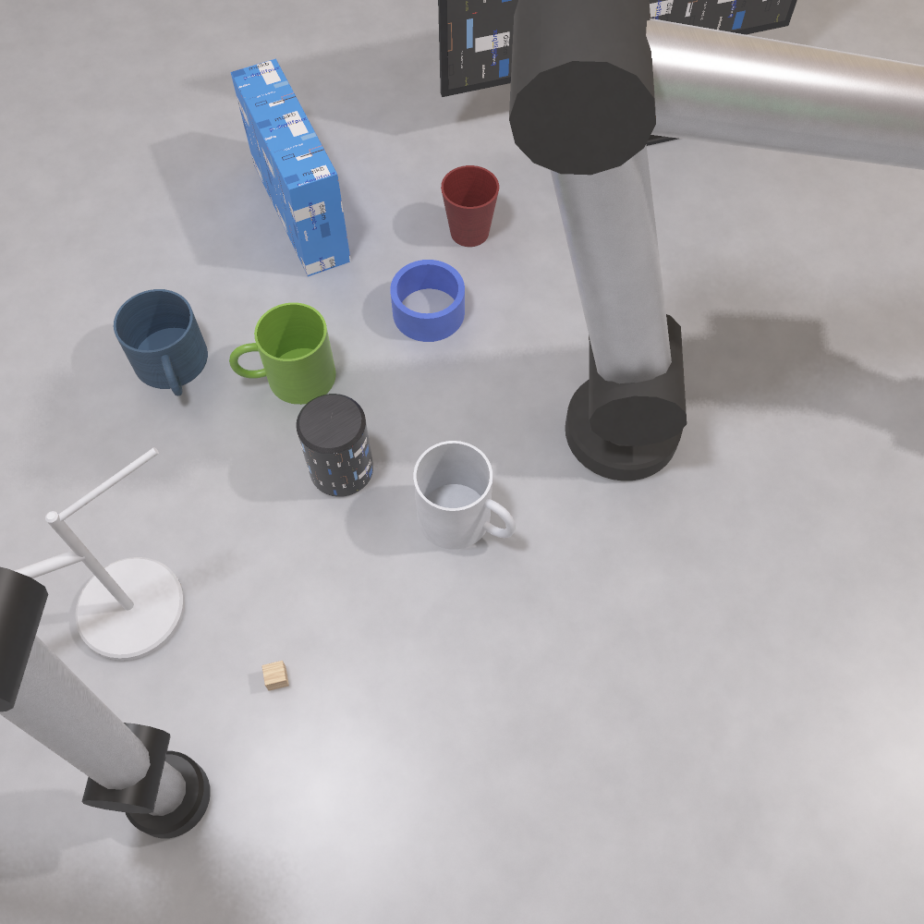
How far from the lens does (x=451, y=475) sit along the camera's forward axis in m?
1.096

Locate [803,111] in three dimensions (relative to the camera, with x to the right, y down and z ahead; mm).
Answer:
(255, -261, 725)

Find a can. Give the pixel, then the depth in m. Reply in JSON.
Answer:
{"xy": [335, 444], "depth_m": 1.018}

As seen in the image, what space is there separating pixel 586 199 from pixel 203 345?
0.592 metres

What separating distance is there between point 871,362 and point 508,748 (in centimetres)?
65.5

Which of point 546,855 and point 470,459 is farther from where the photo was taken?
point 470,459

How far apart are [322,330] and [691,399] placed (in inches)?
17.67

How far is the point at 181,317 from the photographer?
1.197 meters

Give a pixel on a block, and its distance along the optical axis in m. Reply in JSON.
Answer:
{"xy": [275, 675], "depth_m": 0.991}

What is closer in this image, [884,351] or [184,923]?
[184,923]

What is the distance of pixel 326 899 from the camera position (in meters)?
0.911

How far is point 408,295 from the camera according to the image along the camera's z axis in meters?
1.250

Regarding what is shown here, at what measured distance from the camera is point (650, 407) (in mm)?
998

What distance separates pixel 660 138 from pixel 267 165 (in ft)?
1.805

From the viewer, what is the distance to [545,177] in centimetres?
134.7

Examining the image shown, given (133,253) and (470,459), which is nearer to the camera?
(470,459)

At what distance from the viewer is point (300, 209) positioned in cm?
116.0

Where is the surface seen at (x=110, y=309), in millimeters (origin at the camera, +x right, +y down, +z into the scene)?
(-448, -195, 1240)

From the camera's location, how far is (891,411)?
45.88 inches
